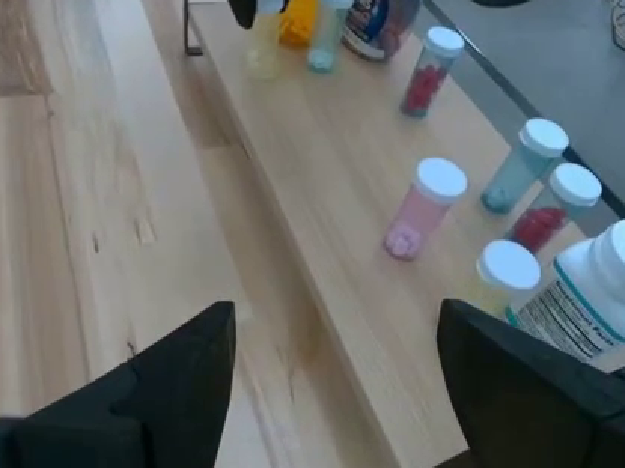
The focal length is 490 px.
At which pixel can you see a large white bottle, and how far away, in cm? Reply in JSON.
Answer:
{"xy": [612, 289], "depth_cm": 21.5}

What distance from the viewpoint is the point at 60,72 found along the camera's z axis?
39.8 centimetres

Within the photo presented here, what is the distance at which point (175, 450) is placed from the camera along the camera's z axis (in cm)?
6.7

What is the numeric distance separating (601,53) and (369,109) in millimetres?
2788

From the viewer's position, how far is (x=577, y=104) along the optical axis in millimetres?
2214

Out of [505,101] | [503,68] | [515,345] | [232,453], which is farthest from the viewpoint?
[503,68]

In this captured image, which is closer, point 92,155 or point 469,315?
point 469,315

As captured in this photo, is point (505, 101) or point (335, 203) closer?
point (335, 203)

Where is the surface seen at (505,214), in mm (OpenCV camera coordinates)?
(129, -13, 333)

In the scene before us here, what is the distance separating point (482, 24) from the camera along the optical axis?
2.514 m

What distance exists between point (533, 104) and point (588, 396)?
7.672 ft

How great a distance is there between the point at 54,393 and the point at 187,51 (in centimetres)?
32.0

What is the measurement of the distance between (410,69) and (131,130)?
0.767 ft

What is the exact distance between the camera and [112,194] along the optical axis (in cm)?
33.3

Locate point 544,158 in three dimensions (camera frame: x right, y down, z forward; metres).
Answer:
(0.135, -0.044, 0.289)

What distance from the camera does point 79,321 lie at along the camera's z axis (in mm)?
273

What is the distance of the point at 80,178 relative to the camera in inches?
13.22

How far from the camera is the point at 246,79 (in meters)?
0.367
